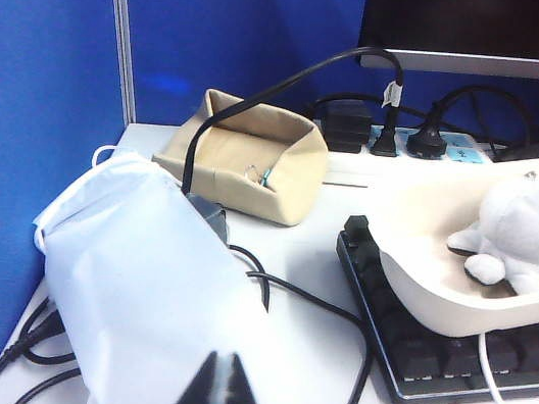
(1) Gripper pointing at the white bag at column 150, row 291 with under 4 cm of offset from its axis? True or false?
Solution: False
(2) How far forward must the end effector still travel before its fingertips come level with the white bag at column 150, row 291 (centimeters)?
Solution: 12.0 cm
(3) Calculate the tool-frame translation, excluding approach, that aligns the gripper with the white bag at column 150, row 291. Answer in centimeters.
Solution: Left 5.5 cm; down 9.4 cm
